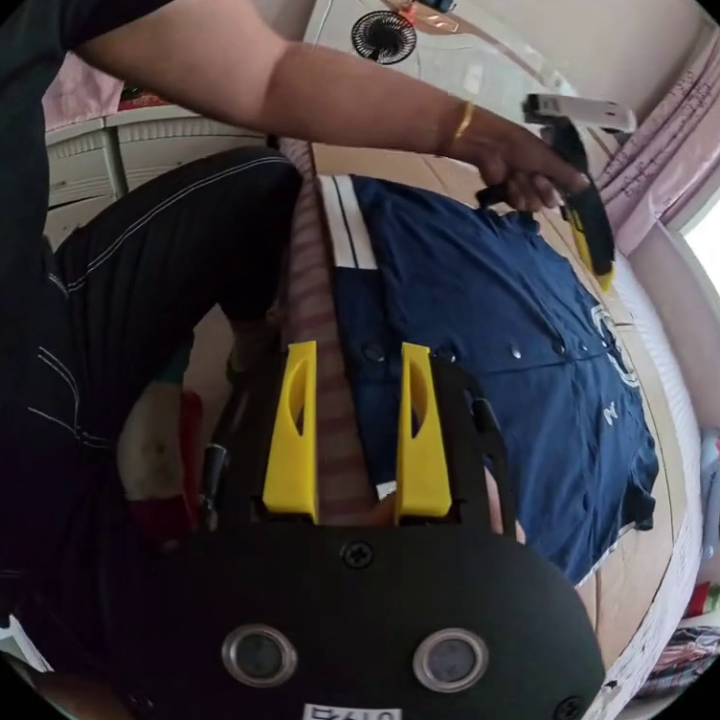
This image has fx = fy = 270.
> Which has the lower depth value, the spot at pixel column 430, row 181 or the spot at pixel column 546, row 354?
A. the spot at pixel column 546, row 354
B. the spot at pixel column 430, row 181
A.
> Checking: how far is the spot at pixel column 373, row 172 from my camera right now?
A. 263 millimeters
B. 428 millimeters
B.
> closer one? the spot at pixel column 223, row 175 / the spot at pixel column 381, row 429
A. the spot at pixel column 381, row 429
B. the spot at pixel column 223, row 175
A.
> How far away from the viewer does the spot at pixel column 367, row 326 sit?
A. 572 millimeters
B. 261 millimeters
B.
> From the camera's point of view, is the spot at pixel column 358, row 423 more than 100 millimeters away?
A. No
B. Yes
B.
